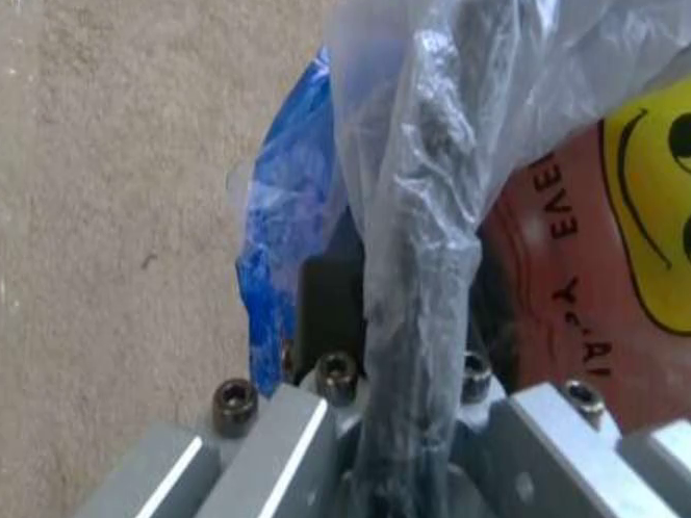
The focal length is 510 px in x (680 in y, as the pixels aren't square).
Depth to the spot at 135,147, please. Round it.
17 inches
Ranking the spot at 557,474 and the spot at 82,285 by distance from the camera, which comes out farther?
the spot at 82,285
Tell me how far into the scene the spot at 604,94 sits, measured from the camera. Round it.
5 inches
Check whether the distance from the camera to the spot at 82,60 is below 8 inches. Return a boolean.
false
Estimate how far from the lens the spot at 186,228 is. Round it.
17 inches
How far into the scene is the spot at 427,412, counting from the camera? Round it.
4 inches
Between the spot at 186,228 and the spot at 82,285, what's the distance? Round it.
4 inches
